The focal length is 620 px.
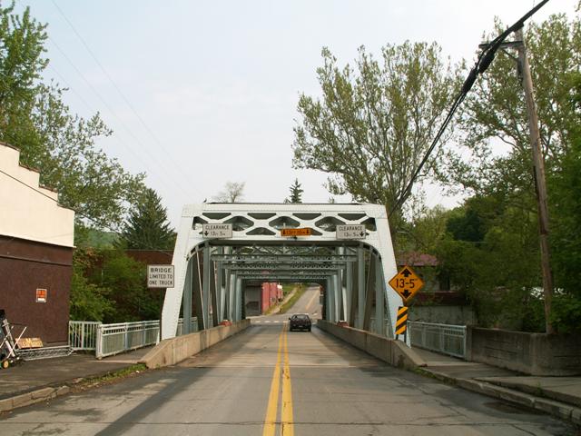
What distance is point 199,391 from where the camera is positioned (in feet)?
39.4

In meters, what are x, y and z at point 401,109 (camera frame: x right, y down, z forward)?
(6.22, -6.07, 34.47)

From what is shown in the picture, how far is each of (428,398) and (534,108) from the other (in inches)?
279

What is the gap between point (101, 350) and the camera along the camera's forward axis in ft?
59.2

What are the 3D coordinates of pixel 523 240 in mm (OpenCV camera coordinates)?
(11478, 1096, 30375)

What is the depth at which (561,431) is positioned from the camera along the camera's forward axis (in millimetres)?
7773

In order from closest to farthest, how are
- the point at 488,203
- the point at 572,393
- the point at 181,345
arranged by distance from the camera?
the point at 572,393 < the point at 181,345 < the point at 488,203

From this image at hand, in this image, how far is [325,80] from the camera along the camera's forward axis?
35.7 meters

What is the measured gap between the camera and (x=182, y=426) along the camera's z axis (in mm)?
8078

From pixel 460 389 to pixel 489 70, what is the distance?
19743mm

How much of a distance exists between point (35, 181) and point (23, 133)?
8.03m

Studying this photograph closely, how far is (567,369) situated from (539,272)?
12.3m

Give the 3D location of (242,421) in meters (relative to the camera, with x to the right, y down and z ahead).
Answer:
(-0.66, 2.81, 8.52)

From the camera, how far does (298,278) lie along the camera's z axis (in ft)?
197

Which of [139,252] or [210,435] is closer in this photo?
[210,435]

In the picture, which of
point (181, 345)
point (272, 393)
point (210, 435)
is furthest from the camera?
point (181, 345)

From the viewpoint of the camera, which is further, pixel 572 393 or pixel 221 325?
pixel 221 325

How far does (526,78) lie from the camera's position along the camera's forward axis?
45.4ft

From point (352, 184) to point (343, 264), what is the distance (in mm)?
10389

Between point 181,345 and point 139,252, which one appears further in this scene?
point 139,252

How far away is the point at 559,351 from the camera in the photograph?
12.7 m

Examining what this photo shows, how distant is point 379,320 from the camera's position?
29.1 metres

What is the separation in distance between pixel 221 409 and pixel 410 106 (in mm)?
28001
